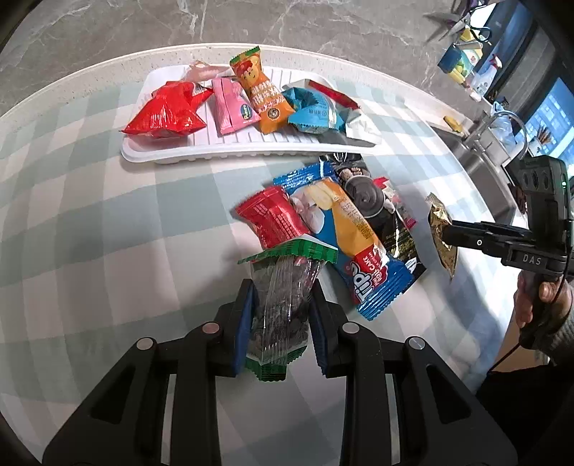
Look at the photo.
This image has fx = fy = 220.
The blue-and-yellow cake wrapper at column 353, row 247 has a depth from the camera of 16 cm.
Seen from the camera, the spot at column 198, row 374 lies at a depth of 5 cm.
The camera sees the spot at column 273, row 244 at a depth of 16 cm.
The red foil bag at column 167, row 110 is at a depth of 15 cm.
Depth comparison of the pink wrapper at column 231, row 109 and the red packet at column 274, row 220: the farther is the pink wrapper.
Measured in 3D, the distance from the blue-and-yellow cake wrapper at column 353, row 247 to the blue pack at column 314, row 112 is 14 cm.
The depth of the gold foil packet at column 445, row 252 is 17 cm.
